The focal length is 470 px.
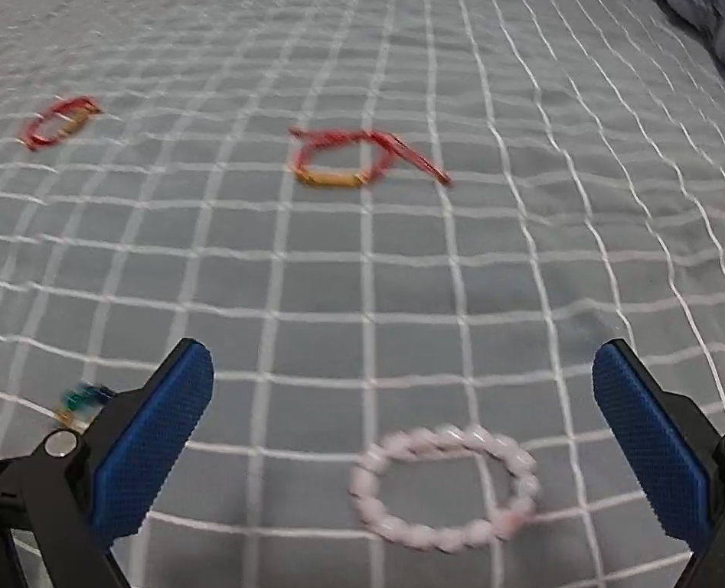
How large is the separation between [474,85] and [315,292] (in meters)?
0.263

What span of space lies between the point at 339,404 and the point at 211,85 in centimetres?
31.4

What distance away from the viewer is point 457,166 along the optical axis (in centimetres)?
30.8

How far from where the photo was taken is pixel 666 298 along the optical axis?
0.244 metres

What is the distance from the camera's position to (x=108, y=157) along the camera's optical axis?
1.026 feet

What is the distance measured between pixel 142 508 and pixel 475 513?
0.480ft

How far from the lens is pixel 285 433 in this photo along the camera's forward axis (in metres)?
0.203

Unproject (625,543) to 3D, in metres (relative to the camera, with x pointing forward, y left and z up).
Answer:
(0.166, -0.111, -0.118)

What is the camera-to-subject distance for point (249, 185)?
0.292 m

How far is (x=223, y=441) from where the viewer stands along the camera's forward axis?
19.9cm

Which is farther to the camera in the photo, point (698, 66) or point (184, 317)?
point (698, 66)

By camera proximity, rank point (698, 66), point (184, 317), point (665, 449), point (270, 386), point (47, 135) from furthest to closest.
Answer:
1. point (698, 66)
2. point (47, 135)
3. point (184, 317)
4. point (270, 386)
5. point (665, 449)

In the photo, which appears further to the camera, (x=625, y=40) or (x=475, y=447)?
(x=625, y=40)

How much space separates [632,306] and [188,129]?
0.334 meters

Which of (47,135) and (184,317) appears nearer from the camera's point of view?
(184,317)

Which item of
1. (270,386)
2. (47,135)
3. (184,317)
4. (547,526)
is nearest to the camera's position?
(547,526)

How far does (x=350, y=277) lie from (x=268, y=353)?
0.061 metres

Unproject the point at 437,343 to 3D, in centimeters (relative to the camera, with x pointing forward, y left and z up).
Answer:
(23.4, -3.7, -2.5)

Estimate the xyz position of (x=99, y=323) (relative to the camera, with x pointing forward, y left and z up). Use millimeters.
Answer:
(233, 146, -21)

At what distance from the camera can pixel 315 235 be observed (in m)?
0.269

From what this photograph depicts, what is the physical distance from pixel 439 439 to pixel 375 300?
82 millimetres

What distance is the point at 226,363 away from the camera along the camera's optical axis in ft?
0.729

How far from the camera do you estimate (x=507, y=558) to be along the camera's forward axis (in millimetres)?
169
